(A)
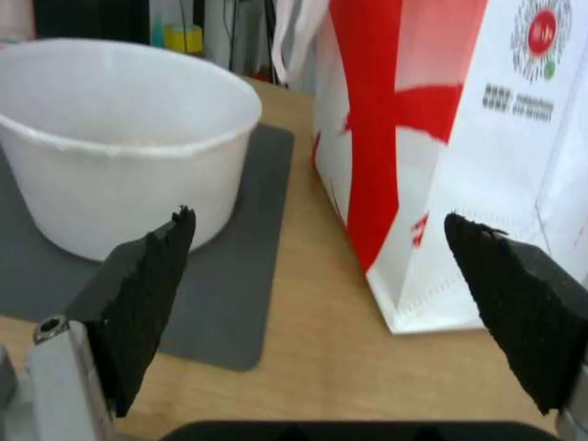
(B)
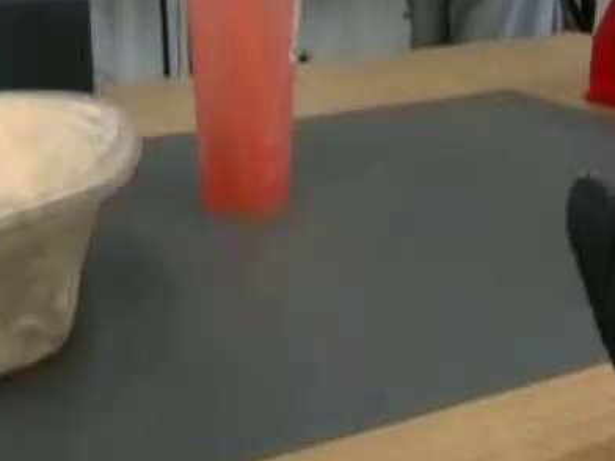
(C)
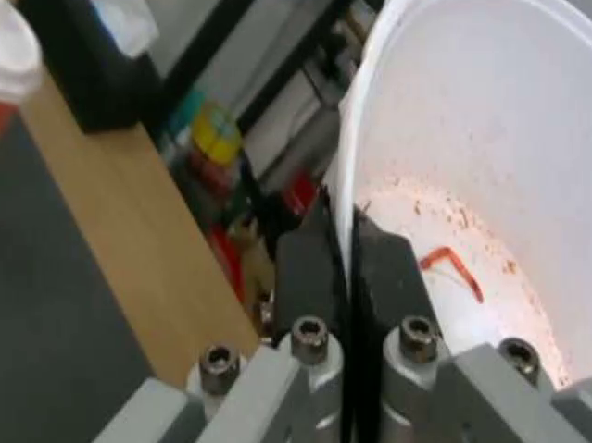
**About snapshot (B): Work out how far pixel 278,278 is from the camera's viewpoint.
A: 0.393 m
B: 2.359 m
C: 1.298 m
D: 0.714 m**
A

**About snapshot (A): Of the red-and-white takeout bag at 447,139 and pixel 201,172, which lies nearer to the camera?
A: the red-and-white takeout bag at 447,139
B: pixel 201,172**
A

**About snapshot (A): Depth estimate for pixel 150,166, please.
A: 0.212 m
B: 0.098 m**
A

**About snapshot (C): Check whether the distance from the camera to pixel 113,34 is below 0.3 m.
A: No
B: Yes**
A

